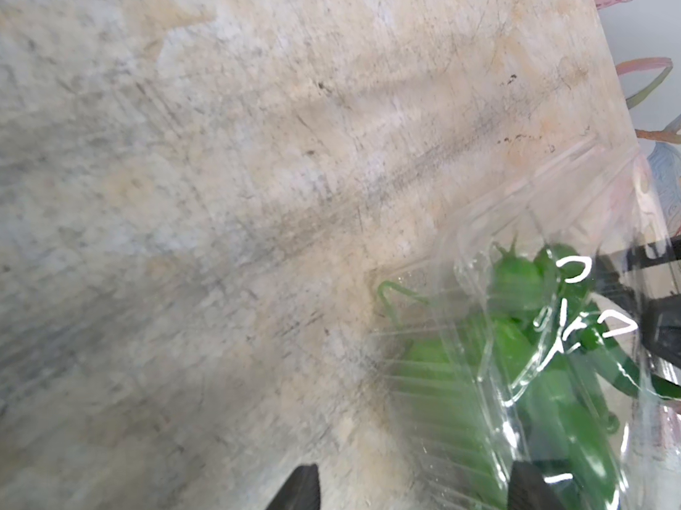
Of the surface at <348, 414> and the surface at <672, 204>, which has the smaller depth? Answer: Going with the surface at <348, 414>.
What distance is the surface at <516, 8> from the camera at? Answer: The surface at <516, 8> sits about 26.4 cm away.
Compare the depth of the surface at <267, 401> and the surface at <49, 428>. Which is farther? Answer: I think the surface at <267, 401>.
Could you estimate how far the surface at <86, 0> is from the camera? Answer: I'd say 11.7 cm.
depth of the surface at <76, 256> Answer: That's 10.7 cm.
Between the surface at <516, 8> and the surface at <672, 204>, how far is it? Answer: I get 35.7 cm.
